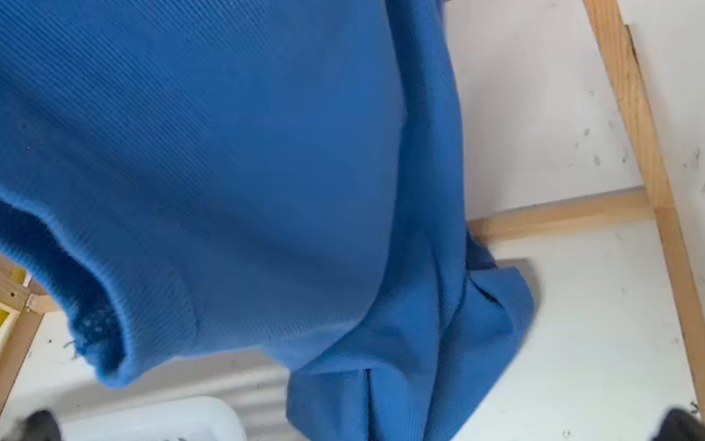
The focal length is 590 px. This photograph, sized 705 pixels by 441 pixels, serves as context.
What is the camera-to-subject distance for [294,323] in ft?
0.818

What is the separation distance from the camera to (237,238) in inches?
8.96

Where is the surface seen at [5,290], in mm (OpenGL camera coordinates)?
(-344, -59, -606)

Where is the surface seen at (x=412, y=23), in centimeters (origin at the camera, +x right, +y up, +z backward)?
(2.9, 8.8, -27.0)

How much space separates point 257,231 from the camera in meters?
0.235

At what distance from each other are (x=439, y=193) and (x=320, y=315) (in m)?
0.097

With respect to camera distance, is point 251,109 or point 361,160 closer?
point 251,109

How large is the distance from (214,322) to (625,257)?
265mm

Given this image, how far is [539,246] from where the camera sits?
398 millimetres

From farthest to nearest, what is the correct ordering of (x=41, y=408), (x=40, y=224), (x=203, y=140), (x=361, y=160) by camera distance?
(x=41, y=408) > (x=361, y=160) > (x=203, y=140) > (x=40, y=224)

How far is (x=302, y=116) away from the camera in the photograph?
0.234m

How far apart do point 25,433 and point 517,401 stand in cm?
31.2

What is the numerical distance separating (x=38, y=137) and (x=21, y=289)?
52.0 centimetres

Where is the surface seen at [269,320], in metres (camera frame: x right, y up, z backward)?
(-0.032, -0.033, -0.236)

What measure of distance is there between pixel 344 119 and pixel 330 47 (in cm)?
3.0

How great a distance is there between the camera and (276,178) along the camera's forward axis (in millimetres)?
235

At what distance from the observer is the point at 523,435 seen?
0.354 m

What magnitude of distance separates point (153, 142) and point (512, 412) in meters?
0.260

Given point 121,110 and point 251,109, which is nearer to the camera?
point 121,110

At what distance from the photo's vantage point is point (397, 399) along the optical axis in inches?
13.46

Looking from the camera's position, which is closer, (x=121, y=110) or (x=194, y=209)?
(x=121, y=110)

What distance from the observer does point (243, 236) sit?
0.230 meters

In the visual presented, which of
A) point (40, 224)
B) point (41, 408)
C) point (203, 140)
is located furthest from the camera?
point (41, 408)
